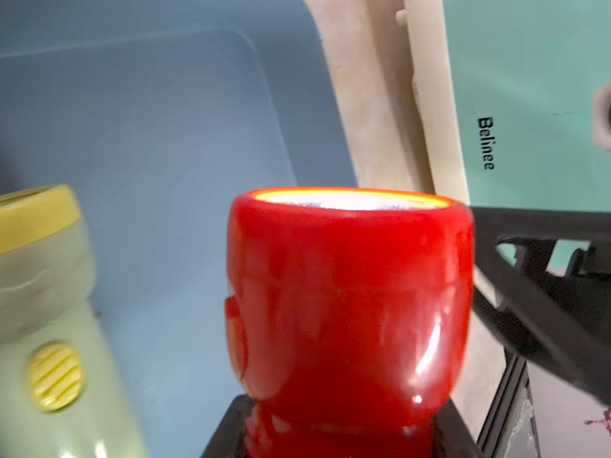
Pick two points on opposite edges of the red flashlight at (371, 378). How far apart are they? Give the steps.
True span ~ 3.8 cm
Opposite edges: (238, 377), (456, 380)
Span in the image = sqrt((456 - 238)**2 + (380 - 377)**2) = 218 px
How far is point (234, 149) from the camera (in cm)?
22.0
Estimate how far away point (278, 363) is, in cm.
6.6
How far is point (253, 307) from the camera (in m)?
0.068
